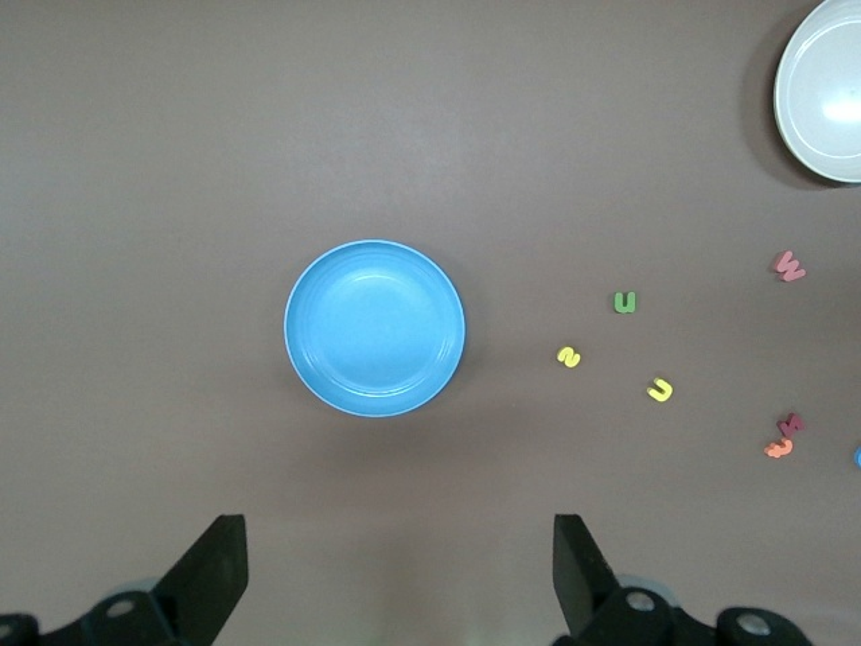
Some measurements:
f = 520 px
[request] Tell me how wide the blue plate located at x=374, y=326 is. Measure in centimeters. Round it.
[reply] In reality, the blue plate located at x=374, y=326 is 20cm wide.
[request] Estimate the distance from the camera to the blue plate located at x=374, y=326. Measure in centimeters. Round it.
[reply] In camera coordinates, the blue plate located at x=374, y=326 has a depth of 59cm.
